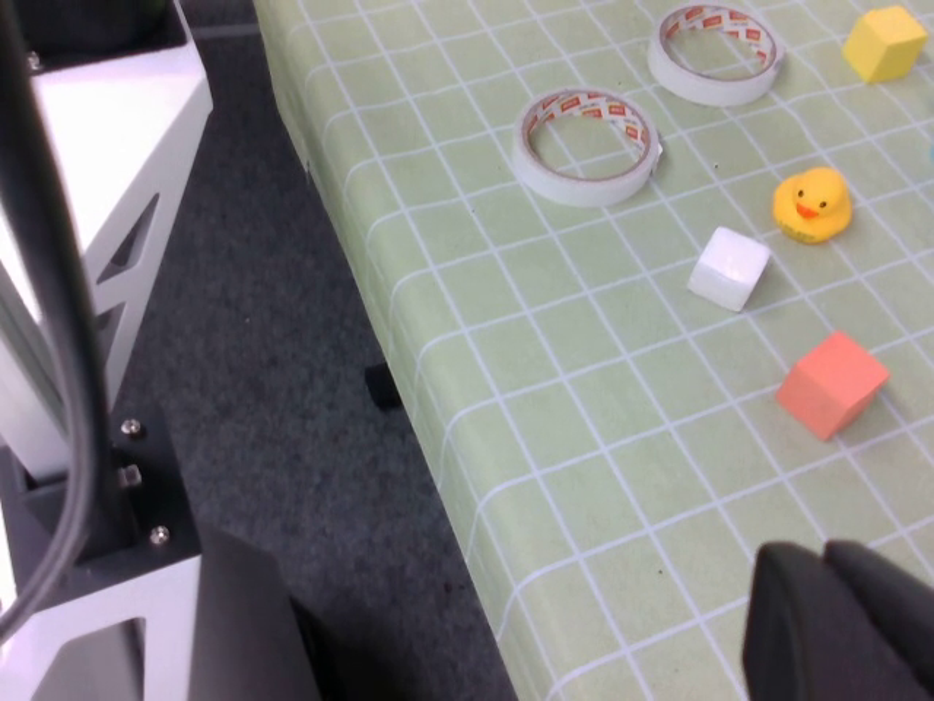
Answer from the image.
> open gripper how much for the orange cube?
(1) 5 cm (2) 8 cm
(1)
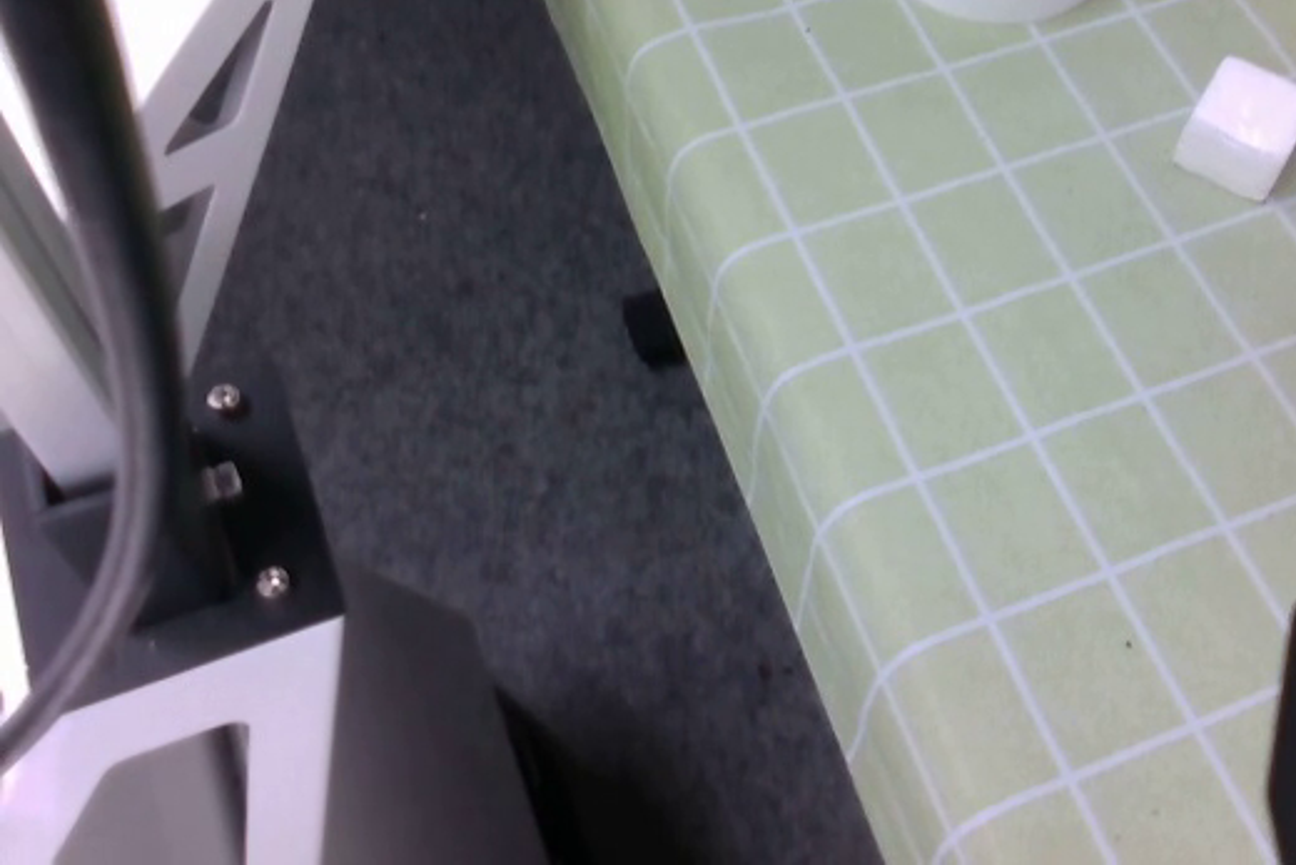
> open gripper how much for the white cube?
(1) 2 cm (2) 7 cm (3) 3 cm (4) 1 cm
(3)
